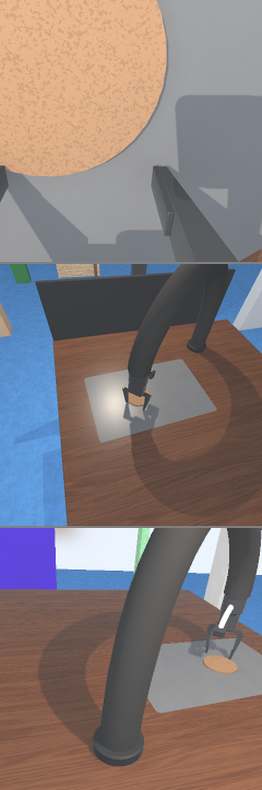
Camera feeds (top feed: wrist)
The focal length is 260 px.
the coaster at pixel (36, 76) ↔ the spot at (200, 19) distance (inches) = 2.4
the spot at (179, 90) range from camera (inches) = 4.1
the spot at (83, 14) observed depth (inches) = 3.3
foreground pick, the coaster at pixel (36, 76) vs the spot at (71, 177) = coaster at pixel (36, 76)
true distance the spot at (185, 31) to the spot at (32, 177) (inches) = 3.5
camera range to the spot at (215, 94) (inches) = 4.2
